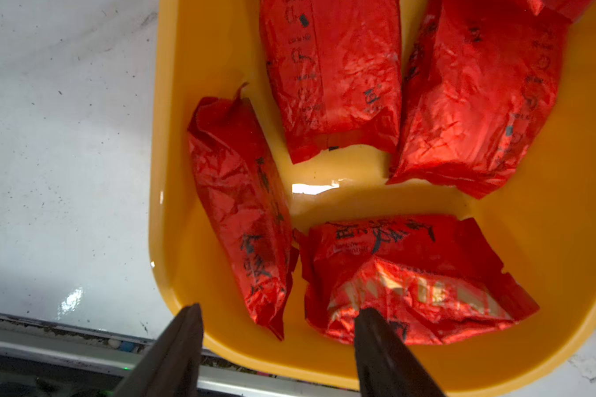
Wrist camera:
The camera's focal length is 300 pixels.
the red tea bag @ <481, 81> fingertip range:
0.119 metres
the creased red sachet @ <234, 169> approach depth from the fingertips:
0.028 metres
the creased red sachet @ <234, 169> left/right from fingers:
0.016 metres to the left
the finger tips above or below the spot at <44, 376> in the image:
above
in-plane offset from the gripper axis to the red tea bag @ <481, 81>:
0.083 metres to the right; 0.058 metres up
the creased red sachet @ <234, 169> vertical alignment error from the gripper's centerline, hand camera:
0.038 metres up
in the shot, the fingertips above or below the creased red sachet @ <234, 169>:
below
